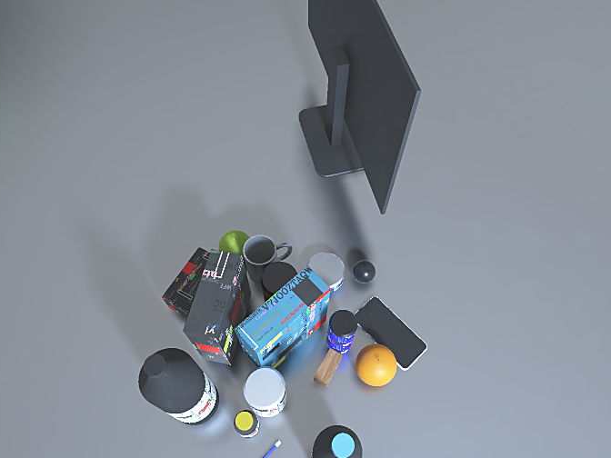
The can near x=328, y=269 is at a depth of 107 centimetres.
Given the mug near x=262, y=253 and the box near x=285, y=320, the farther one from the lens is the mug.
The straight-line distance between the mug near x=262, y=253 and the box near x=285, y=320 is 28 centimetres.
